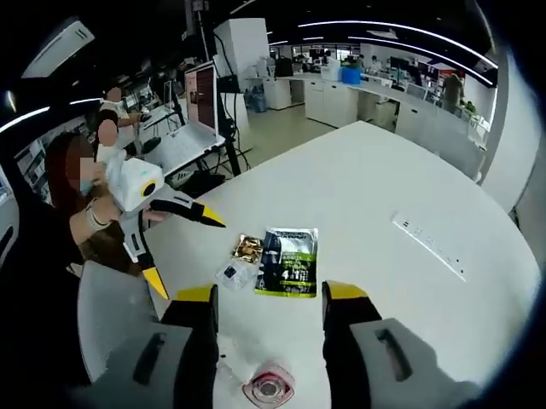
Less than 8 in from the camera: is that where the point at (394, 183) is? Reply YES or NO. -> NO
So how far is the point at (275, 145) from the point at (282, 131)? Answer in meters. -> The distance is about 0.444 m.
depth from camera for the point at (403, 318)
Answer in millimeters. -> 218 mm from the camera.
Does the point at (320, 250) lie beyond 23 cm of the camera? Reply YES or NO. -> YES
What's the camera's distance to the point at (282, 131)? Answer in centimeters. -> Around 246.4 cm.
